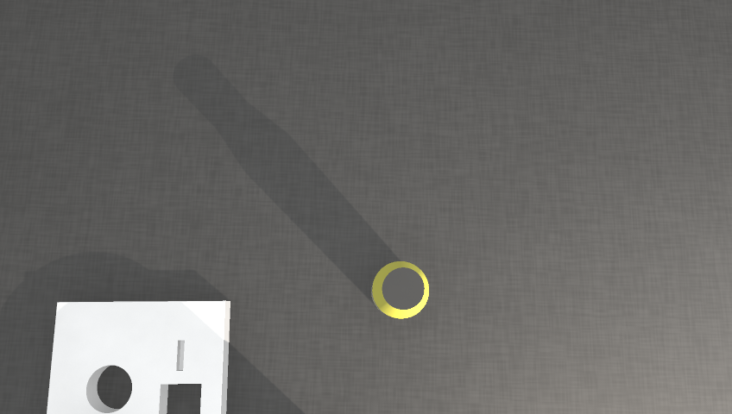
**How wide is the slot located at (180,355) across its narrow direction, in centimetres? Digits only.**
0.6

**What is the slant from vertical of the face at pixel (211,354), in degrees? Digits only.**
90

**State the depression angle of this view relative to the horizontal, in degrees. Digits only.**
80

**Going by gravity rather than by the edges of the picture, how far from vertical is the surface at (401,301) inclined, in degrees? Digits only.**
90

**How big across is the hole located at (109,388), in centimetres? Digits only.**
3.9

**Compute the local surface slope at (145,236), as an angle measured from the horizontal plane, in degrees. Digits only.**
0

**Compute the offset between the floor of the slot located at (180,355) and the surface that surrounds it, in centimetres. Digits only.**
0.7

